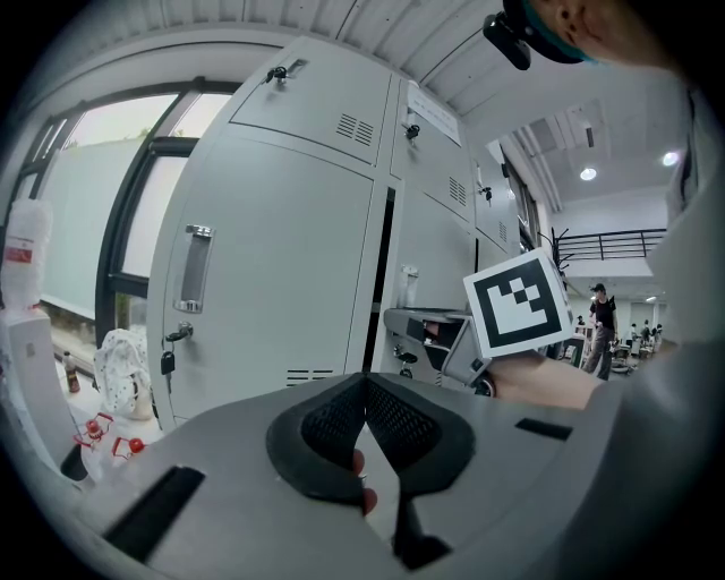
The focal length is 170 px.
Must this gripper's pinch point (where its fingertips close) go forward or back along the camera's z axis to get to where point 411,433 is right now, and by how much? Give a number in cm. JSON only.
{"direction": "back", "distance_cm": 4.5}

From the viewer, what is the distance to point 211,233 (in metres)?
0.17

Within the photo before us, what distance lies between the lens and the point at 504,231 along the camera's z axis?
513 millimetres

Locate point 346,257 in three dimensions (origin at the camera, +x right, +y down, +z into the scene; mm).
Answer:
(-25, -45, 248)

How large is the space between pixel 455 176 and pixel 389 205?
274 millimetres

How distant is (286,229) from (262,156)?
12.0 centimetres

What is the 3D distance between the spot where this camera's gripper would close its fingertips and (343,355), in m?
0.15

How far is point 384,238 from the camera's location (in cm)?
27.9

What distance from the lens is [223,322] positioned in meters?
0.18

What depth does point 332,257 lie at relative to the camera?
0.24 metres

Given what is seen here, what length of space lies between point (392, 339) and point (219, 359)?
0.24 metres

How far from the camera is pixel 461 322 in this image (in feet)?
0.43

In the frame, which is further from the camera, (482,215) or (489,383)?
(482,215)

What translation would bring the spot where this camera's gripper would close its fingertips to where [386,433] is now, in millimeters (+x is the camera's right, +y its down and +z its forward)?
(5, 28, -31)

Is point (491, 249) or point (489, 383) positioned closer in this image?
point (489, 383)

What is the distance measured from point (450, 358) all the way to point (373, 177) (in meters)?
0.29

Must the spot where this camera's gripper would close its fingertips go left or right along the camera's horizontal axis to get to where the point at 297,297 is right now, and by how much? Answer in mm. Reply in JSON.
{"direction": "left", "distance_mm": 95}

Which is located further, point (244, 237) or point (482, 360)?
point (244, 237)

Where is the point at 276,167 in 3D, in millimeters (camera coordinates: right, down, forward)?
(-123, -174, 200)

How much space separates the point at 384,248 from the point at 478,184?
45.4 centimetres

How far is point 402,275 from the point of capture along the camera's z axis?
0.28m

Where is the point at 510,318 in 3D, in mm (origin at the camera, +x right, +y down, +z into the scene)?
(100, 21, 95)

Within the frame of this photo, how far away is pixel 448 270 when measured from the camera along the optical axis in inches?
13.53

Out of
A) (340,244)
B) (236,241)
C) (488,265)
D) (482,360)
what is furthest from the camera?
(488,265)

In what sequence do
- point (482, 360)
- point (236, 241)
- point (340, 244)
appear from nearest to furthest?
1. point (482, 360)
2. point (236, 241)
3. point (340, 244)

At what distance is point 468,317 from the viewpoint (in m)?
0.12

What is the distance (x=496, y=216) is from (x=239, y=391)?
80.6 centimetres
